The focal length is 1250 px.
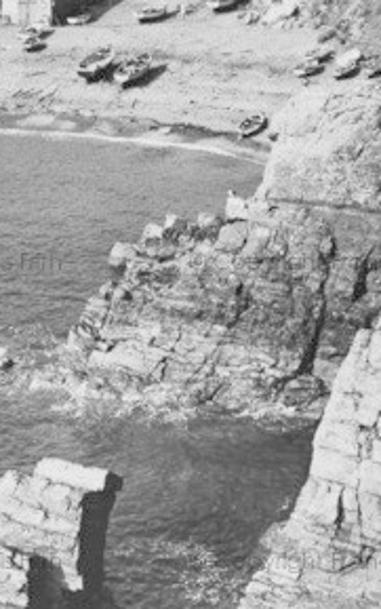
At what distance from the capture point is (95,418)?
42.7m

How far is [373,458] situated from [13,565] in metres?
9.26

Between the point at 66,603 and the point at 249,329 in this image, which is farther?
the point at 249,329

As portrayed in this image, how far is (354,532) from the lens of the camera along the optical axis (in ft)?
101

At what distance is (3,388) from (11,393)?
0.48m

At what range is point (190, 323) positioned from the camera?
46016 millimetres

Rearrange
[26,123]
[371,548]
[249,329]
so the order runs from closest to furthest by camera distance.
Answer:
1. [371,548]
2. [249,329]
3. [26,123]

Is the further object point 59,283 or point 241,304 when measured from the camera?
point 59,283

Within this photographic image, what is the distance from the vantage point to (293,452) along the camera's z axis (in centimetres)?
4064

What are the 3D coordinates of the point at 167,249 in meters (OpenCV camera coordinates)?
(-0.91, -2.15, 48.76)

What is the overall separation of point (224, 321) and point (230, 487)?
8582mm

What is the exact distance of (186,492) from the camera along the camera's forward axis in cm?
3840

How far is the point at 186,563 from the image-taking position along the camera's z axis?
35.0 metres

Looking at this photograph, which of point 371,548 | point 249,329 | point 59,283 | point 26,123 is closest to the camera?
point 371,548

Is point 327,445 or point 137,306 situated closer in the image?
point 327,445

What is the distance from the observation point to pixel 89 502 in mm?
32063

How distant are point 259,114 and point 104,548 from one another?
1759 inches

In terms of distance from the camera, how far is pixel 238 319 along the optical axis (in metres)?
45.4

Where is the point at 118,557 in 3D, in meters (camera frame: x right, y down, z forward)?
(-2.01, 7.05, 35.03)

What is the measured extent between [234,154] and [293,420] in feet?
101

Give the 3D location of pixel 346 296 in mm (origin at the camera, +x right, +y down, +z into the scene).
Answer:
(5583, -310, 44919)

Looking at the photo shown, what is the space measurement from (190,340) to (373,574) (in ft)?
56.2

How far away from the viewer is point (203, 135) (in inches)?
2909
